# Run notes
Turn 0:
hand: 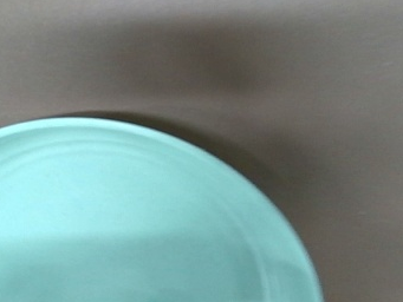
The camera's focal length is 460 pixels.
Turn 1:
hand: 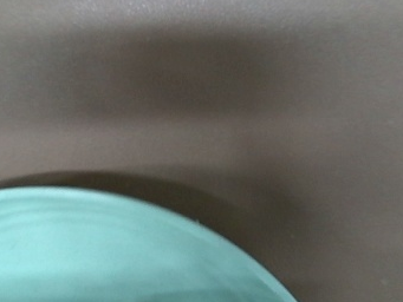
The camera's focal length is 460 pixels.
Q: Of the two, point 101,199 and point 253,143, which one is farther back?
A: When point 101,199 and point 253,143 are compared by camera distance, the farther is point 253,143.
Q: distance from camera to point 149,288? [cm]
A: The camera is separated from point 149,288 by 16.3 cm.
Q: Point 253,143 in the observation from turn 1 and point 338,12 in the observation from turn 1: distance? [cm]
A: The direct distance between point 253,143 in the observation from turn 1 and point 338,12 in the observation from turn 1 works out to 4.8 cm.
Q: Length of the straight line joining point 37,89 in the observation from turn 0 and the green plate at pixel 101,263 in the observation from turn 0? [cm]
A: A string stretched from point 37,89 in the observation from turn 0 to the green plate at pixel 101,263 in the observation from turn 0 would measure 8.3 cm.
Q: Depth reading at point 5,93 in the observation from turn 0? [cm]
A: Point 5,93 in the observation from turn 0 lies at roughly 18.8 cm from the camera.
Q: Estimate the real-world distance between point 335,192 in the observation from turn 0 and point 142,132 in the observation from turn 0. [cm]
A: The actual distance between point 335,192 in the observation from turn 0 and point 142,132 in the observation from turn 0 is close to 8.9 cm.
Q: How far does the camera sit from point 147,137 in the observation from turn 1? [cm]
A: The range from the camera to point 147,137 in the observation from turn 1 is 15.5 cm.
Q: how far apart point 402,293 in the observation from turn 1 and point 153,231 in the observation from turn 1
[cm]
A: A straight line from point 402,293 in the observation from turn 1 to point 153,231 in the observation from turn 1 would be 9.8 cm long.
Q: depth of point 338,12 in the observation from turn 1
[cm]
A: Along the camera's viewing axis, point 338,12 in the observation from turn 1 is 14.7 cm out.
